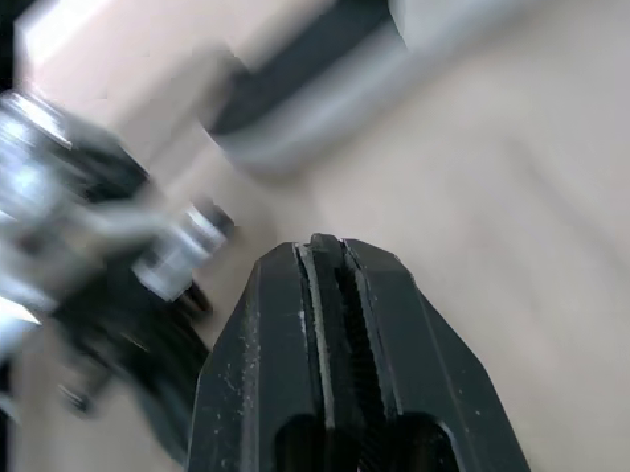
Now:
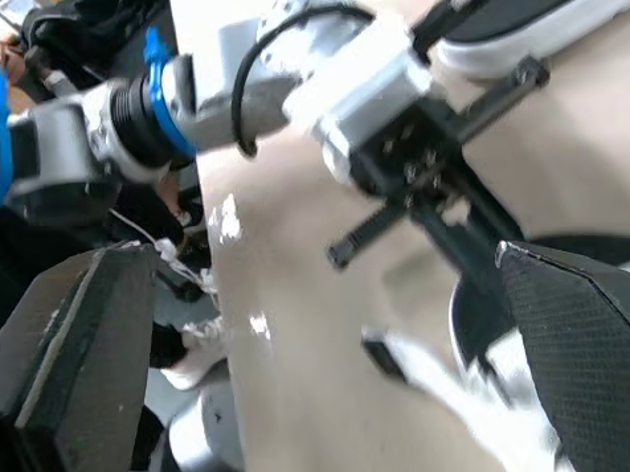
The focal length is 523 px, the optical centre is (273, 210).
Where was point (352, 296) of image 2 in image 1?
[108, 437]
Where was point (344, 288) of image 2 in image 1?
[104, 426]
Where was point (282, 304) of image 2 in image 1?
[52, 441]
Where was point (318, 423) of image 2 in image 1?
out of view
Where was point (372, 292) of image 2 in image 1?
[125, 434]
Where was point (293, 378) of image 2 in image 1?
out of view
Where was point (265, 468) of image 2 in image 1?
out of view
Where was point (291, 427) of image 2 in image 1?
out of view
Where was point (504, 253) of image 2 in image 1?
on the gripper
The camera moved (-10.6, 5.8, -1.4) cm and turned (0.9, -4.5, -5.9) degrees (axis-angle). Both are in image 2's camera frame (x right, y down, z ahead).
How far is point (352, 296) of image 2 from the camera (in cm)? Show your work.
Match in image 1: (108, 437)
Lens distortion: small
Corrected for the turn = (108, 437) rotated by (-0.9, 4.5, 5.9) degrees = (129, 426)
Shift in x = 129 - 352 = -223 px
Pixels from centre = 129 - 273 = -144 px
Depth = (focal length · move right - pixels from centre · move ahead) / shift = (523 · (-10.6) - (-144) · (-1.4)) / (-223) = (-5543.8 - 201.6) / (-223) = -5745.4 / (-223) = 25.8 cm
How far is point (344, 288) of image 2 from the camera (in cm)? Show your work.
Match in image 1: (104, 426)
Lens distortion: small
Corrected for the turn = (104, 426) rotated by (-0.9, 4.5, 5.9) degrees = (126, 414)
Shift in x = 126 - 344 = -218 px
Pixels from centre = 126 - 273 = -147 px
Depth = (focal length · move right - pixels from centre · move ahead) / shift = (523 · (-10.6) - (-147) · (-1.4)) / (-218) = (-5543.8 - 205.8) / (-218) = -5749.6 / (-218) = 26.4 cm
